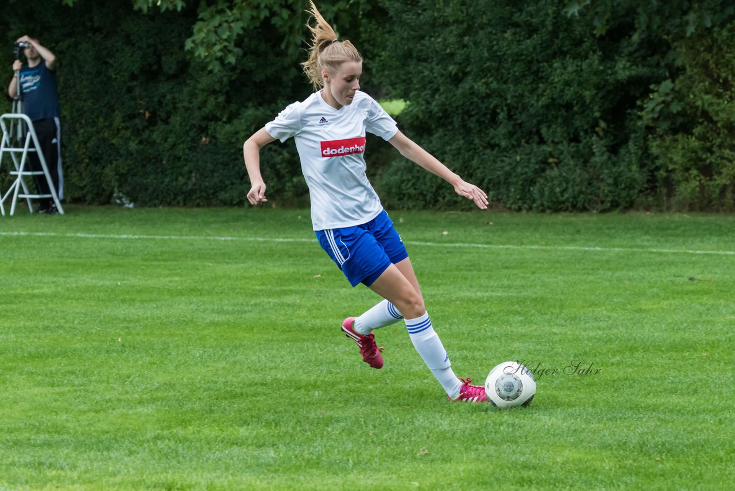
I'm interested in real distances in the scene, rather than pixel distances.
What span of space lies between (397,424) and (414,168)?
25.5m

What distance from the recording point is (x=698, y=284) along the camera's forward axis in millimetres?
20109

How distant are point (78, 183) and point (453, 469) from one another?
1230 inches

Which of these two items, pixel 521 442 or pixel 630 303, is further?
pixel 630 303

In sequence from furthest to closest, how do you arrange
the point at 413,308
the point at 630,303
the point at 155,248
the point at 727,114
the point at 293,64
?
the point at 293,64 > the point at 727,114 > the point at 155,248 > the point at 630,303 > the point at 413,308

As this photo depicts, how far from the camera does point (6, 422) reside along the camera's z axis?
11094 mm

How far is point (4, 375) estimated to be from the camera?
13312mm

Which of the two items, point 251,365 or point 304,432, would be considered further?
point 251,365

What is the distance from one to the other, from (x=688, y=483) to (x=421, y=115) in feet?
88.0

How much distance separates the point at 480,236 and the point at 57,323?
1269cm

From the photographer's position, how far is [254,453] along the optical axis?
9922 mm

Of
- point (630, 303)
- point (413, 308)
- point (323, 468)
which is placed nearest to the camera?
point (323, 468)

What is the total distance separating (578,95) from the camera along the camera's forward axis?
33125 millimetres

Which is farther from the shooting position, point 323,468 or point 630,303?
point 630,303

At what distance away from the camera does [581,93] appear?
3303 cm

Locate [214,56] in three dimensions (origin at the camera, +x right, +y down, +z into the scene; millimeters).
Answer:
(-2284, -2823, 34062)

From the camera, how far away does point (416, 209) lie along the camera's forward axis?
120 feet

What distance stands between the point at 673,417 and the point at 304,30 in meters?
25.1

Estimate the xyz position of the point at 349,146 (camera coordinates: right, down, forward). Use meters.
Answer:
(-0.10, -0.53, 12.27)

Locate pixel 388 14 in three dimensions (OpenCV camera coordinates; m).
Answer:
(0.34, -3.71, 36.66)

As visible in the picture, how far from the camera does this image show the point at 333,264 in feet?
78.0

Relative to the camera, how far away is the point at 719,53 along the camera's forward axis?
32.0m

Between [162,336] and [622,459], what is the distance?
6.74 meters
